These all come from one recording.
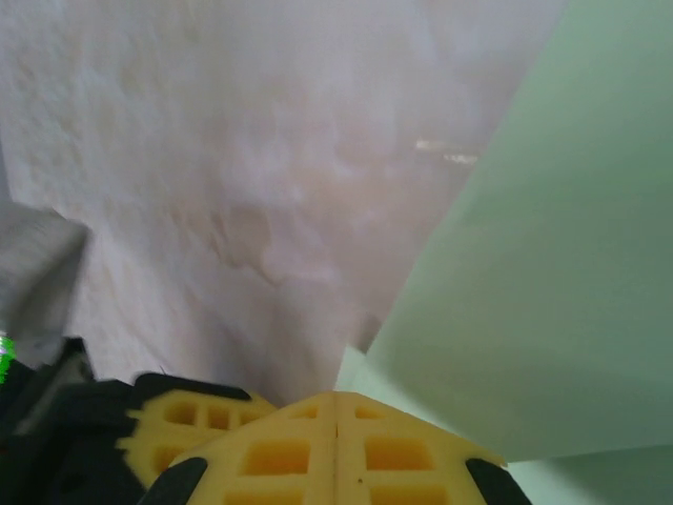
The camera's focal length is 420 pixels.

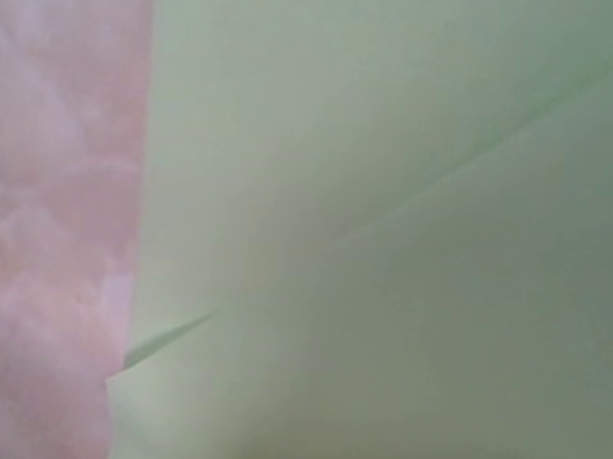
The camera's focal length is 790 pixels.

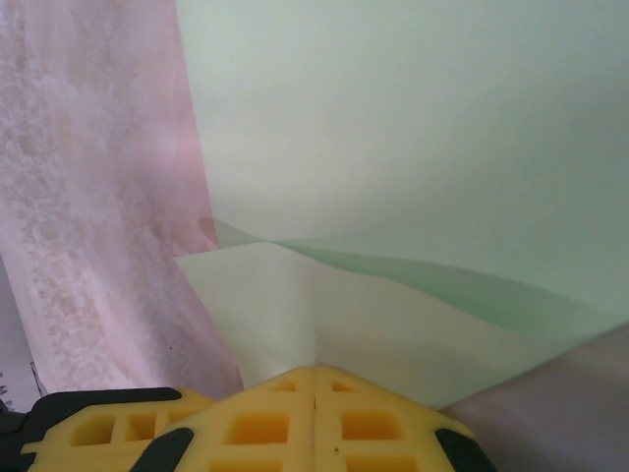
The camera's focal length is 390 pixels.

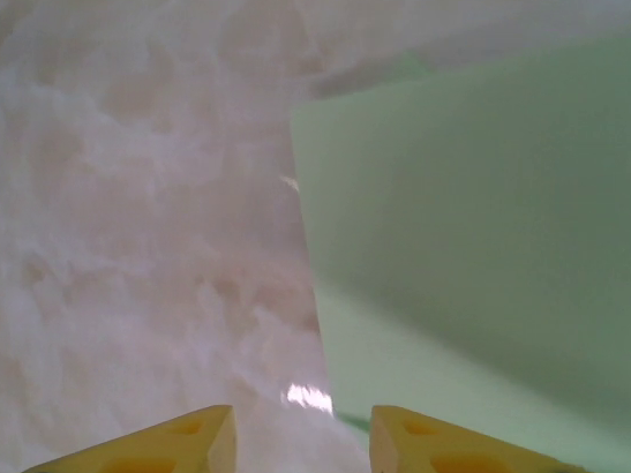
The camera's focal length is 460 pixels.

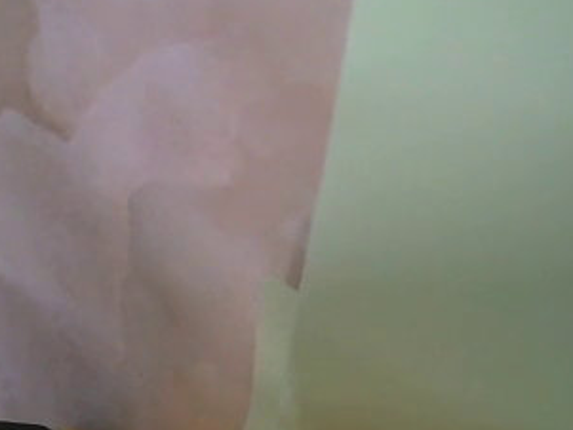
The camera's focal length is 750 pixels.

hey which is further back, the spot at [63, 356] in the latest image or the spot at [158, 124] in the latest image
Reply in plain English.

The spot at [63, 356] in the latest image is farther.

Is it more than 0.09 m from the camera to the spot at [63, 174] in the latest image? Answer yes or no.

Yes.

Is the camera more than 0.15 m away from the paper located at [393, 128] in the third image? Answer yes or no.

No.

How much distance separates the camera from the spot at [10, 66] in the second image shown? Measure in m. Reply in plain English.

It's about 0.097 m away.

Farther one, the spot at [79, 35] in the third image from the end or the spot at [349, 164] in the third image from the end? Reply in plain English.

Looks like the spot at [79, 35] in the third image from the end.

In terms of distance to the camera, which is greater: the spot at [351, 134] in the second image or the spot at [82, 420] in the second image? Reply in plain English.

The spot at [82, 420] in the second image is deeper.

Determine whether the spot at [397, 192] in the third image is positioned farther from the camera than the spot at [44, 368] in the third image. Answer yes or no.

No.

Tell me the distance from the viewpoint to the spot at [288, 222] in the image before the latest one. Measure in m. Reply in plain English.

Looks like 0.147 m.

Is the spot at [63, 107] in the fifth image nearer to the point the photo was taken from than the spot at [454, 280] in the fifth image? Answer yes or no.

No.

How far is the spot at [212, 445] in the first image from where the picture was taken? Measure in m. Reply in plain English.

Estimated at 0.067 m.

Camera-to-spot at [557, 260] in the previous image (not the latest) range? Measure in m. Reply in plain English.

Close to 0.121 m.

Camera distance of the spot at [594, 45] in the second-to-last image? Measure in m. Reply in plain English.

Roughly 0.114 m from the viewpoint.

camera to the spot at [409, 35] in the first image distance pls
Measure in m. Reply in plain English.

Depth: 0.092 m.

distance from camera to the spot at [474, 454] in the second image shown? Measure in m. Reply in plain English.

Estimated at 0.067 m.

